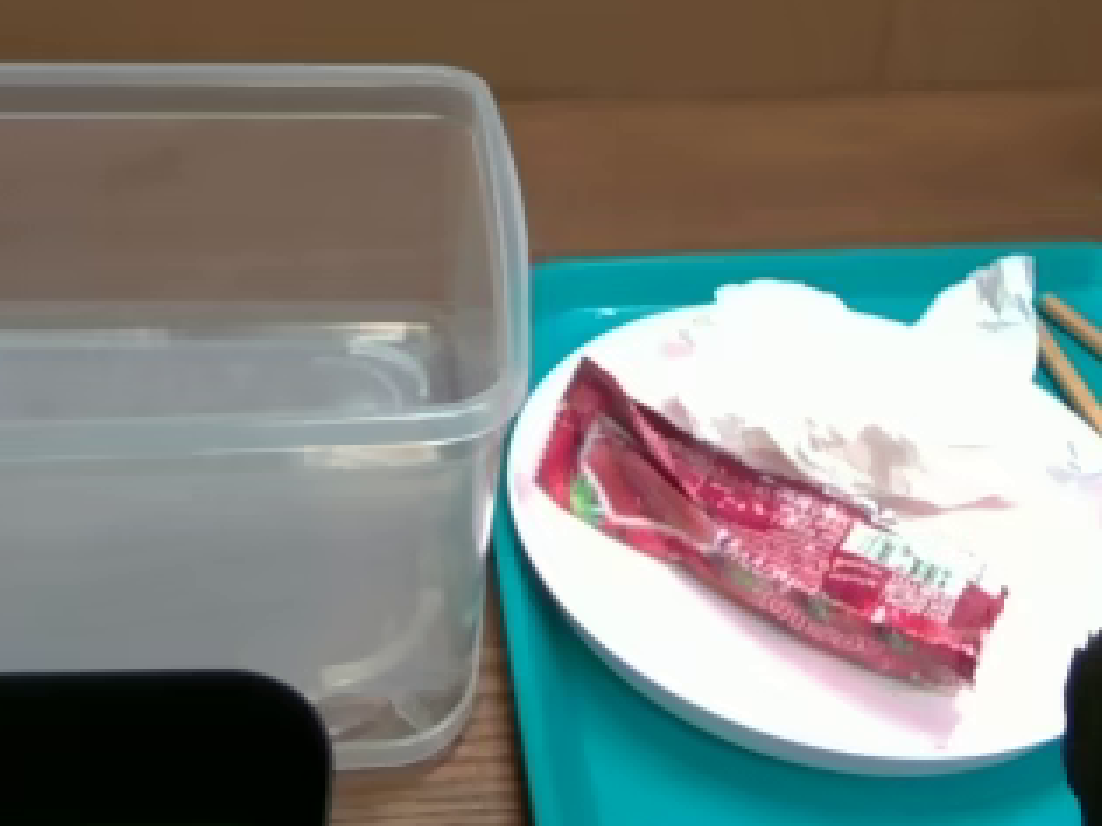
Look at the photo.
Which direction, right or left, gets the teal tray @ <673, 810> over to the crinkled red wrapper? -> Right
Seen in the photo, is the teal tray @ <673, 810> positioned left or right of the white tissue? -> Left
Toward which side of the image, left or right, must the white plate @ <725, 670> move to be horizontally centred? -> Left
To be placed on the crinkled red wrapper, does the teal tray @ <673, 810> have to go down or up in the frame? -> Up
